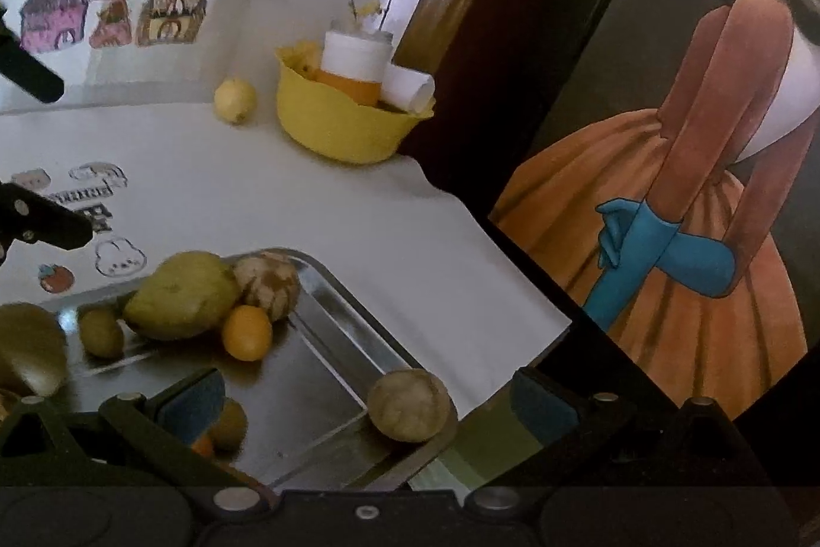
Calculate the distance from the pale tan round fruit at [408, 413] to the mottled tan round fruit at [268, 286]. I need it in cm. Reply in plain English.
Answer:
distance from the pale tan round fruit at [408, 413] to the mottled tan round fruit at [268, 286] is roughly 12.2 cm
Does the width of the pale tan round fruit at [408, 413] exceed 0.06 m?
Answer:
no
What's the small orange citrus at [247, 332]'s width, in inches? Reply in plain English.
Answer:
The small orange citrus at [247, 332] is roughly 1.3 in across.
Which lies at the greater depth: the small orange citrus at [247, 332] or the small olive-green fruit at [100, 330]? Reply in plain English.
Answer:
Of the two, the small orange citrus at [247, 332] and the small olive-green fruit at [100, 330], the farther is the small orange citrus.
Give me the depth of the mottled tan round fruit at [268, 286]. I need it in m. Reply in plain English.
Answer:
The depth of the mottled tan round fruit at [268, 286] is 0.287 m.
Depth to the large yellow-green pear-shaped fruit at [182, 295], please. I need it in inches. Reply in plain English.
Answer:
In this image, the depth of the large yellow-green pear-shaped fruit at [182, 295] is roughly 9.5 in.
